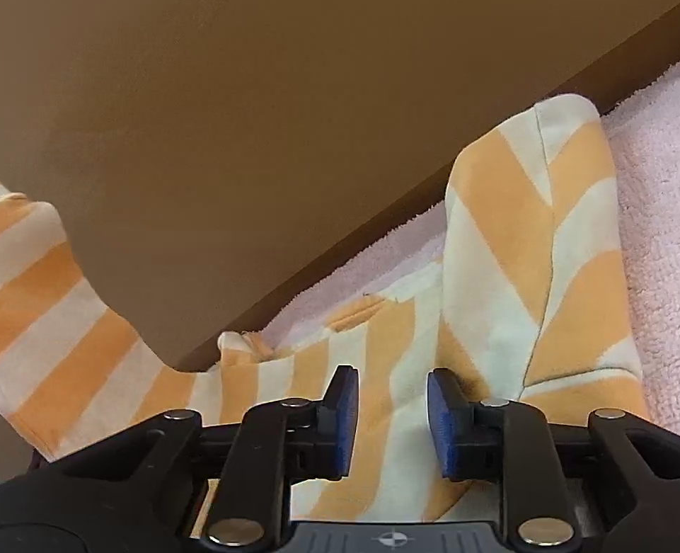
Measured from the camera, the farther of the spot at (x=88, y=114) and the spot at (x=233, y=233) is the spot at (x=233, y=233).
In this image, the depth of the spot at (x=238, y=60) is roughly 25.0 cm.
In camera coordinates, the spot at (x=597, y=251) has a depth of 14.1 cm.
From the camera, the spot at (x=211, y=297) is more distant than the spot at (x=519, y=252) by 21.0 cm.
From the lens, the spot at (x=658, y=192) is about 14.2 cm away.
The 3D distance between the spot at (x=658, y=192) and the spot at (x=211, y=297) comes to 29.8 cm.
